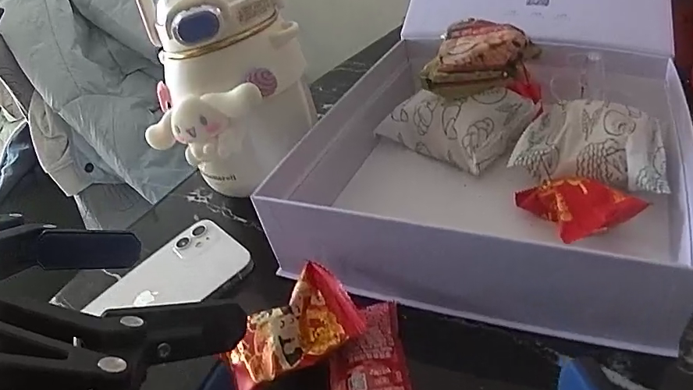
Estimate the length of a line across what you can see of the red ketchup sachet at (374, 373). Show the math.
Real span ≈ 3.7 cm
Edges: (330, 382), (407, 367)
Span in pixels = √((407 - 330)² + (382 - 367)²) = 78 px
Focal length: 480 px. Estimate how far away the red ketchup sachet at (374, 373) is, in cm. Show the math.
Distance = focal length · real span / span in pixels = 480 · 3.7 / 78 = 22.8 cm
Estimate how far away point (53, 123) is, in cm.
65.0
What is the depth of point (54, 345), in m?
0.093
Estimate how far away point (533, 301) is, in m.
0.214
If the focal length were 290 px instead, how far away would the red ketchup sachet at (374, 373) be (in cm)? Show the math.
Distance = focal length · real span / span in pixels = 290 · 3.7 / 78 = 13.8 cm
